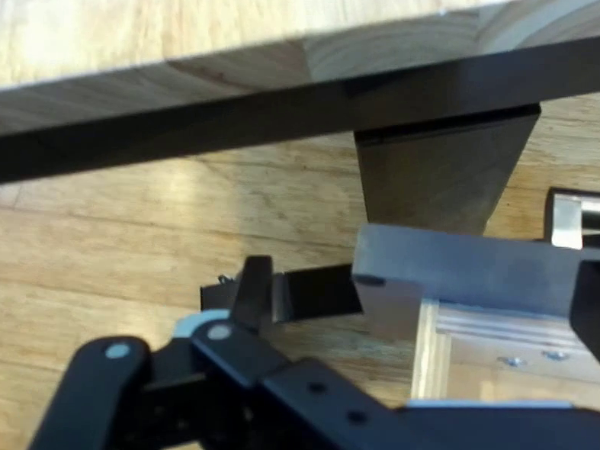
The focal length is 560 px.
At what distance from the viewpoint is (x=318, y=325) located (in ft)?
2.99

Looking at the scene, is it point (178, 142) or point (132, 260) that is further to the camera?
point (132, 260)

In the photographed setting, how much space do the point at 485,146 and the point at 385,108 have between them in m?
0.10

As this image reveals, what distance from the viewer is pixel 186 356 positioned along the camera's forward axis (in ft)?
0.38

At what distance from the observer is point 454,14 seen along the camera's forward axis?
0.19 metres

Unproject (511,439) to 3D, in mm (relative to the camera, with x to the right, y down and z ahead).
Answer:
(33, 34, 88)

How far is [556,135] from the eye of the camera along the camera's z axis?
0.94m

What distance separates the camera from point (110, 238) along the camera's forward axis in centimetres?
102.5

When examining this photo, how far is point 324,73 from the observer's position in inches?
8.45

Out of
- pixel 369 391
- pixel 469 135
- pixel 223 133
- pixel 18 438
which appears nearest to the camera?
pixel 223 133

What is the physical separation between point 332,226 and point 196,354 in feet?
2.82

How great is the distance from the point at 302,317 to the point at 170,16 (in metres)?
0.62

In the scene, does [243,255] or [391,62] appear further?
[243,255]

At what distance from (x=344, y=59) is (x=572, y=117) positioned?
87.7 centimetres

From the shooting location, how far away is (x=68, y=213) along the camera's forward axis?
3.465ft

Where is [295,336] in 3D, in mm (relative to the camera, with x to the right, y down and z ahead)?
(-7, 181, 910)

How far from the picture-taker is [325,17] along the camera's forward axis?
19.3 centimetres
